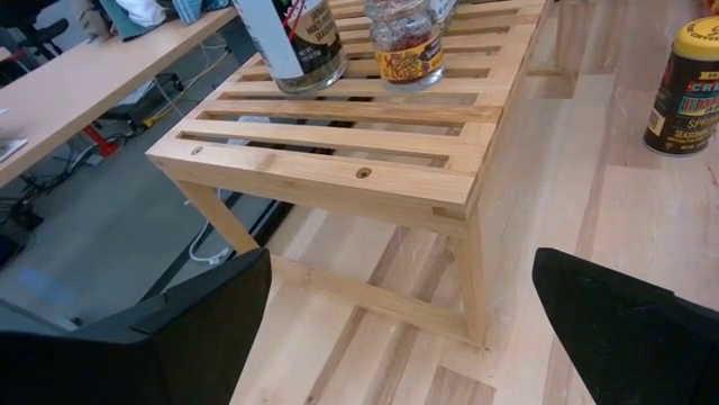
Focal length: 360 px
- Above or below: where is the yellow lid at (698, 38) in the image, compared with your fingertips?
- In the image, the yellow lid at (698, 38) is above the fingertips.
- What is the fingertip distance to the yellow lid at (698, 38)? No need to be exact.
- The yellow lid at (698, 38) lies roughly 34 cm from the fingertips.
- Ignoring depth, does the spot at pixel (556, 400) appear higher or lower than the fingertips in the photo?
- The spot at pixel (556, 400) is lower in the photo.
